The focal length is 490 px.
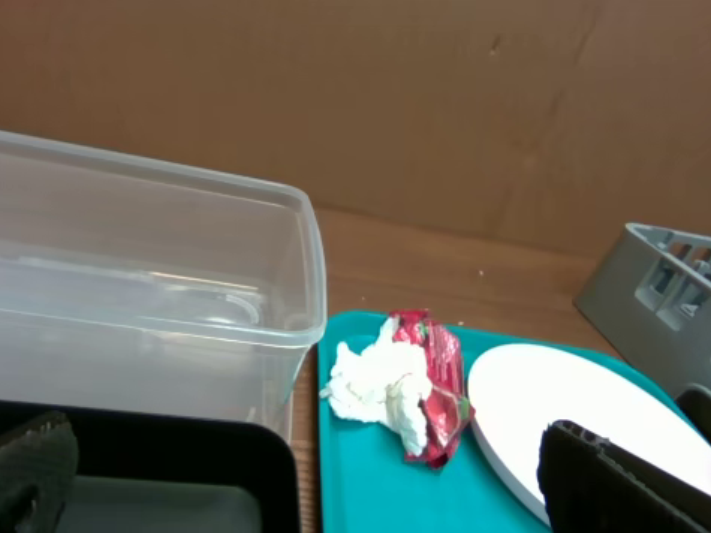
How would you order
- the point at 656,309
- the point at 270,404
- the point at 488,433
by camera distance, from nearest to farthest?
the point at 270,404, the point at 488,433, the point at 656,309

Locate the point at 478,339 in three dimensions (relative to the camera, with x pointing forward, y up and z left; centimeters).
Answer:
(43.8, -6.4, -10.6)

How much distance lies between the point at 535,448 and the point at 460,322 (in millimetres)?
152

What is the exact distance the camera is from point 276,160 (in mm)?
591

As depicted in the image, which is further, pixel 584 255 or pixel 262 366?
pixel 584 255

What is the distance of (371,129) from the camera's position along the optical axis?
0.585 meters

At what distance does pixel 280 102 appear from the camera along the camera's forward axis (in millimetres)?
555

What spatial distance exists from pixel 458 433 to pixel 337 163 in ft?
1.240

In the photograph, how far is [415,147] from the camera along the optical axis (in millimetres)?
604

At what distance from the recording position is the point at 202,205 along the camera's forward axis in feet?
1.196

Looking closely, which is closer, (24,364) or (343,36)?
(24,364)

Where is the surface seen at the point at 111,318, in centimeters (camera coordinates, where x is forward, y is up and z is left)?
(20.3, -2.3, 10.7)

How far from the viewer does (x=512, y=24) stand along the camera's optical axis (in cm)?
54.4

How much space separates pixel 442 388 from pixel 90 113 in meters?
0.488

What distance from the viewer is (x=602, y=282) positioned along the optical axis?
1.812ft

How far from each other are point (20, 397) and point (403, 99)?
1.570 ft

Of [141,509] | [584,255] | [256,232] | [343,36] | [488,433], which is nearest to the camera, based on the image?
[141,509]

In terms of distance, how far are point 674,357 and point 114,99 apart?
62.5cm

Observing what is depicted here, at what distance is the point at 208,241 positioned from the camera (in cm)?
38.9

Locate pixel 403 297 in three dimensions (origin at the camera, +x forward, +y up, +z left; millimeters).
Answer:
(491, -31, -46)

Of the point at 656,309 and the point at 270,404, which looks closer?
the point at 270,404

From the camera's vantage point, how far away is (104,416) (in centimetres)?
22.4

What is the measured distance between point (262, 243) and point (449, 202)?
1.079 ft
